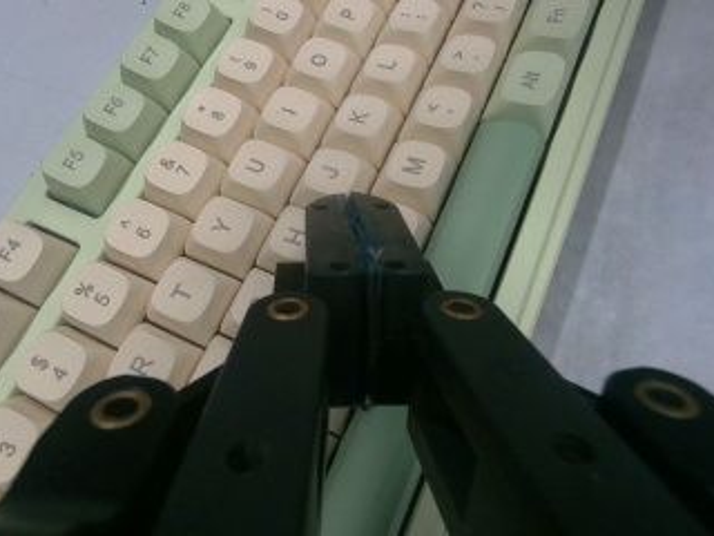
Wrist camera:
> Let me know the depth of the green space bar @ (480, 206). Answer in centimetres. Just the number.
11.8
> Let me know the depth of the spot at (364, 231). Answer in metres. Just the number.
0.095
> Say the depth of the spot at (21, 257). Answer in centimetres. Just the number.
11.5
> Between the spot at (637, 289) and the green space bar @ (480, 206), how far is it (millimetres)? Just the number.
52
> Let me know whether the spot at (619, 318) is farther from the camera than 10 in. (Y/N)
N
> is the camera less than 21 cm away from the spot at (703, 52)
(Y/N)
Y
